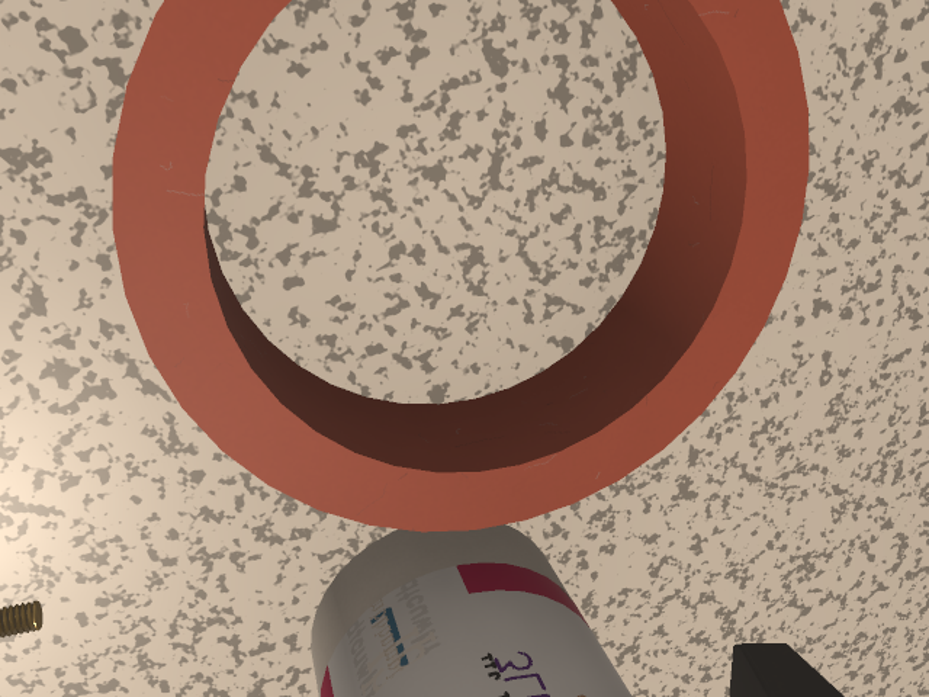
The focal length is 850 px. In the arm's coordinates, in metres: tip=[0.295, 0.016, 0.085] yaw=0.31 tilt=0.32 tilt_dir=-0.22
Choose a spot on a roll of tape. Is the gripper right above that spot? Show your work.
Roll of tape: at (530, 423)
Where the gripper would land: (228, 435)
Error right in the picture ≈ 0.048 m
Error up in the picture ≈ 0.002 m
Picture right, in the arm's axes = (cos(yaw), sin(yaw)) = (cos(0.31), sin(0.31)) = (0.952, 0.305)
Picture up, in the arm's axes = (-sin(yaw), cos(yaw)) = (-0.305, 0.952)
Move = error right × picture right + error up × picture up = 0.048 × (0.952, 0.305) + 0.002 × (-0.305, 0.952) = (0.045, 0.017) m
Target = tip + move = (0.295, 0.016) + (0.045, 0.017) = (0.340, 0.033) m
Length of the move = √(0.045² + 0.017²) = 0.048 m
Lined up (within 0.02 m)? 0.048 ≥ 0.02, so no
